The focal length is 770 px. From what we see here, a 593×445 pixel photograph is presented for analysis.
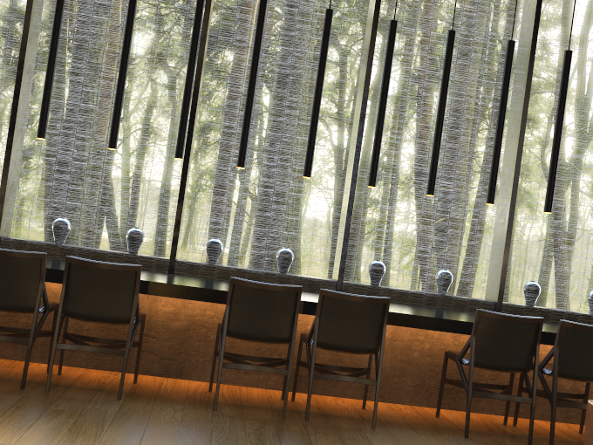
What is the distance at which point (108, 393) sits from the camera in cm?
485

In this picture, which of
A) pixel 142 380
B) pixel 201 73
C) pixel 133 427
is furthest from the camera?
pixel 201 73

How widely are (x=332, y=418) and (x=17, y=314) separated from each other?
7.67 feet

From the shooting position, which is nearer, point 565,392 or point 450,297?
point 565,392

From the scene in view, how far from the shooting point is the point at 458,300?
7090 millimetres

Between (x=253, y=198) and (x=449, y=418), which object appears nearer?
(x=449, y=418)

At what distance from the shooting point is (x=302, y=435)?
442cm

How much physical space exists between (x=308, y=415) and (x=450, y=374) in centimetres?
145

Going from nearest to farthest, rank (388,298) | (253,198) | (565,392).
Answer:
(388,298), (565,392), (253,198)

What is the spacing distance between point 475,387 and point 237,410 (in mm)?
1618

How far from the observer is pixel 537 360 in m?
5.04

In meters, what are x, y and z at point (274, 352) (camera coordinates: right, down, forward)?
(-0.16, 0.96, 5.65)

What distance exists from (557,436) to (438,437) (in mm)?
1064

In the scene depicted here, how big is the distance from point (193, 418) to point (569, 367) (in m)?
2.51

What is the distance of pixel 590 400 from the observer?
3.29 m

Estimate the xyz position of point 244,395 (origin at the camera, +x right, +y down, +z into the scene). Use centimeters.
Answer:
(-36, 119, 531)

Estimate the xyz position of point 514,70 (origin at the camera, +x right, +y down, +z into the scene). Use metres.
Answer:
(2.11, -1.47, 7.45)

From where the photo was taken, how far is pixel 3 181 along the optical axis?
664 cm

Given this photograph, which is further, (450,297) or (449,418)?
(450,297)

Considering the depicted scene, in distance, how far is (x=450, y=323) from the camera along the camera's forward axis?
17.8ft

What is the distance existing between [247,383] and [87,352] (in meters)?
1.16

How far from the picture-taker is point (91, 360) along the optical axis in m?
5.52

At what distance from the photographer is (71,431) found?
3900mm
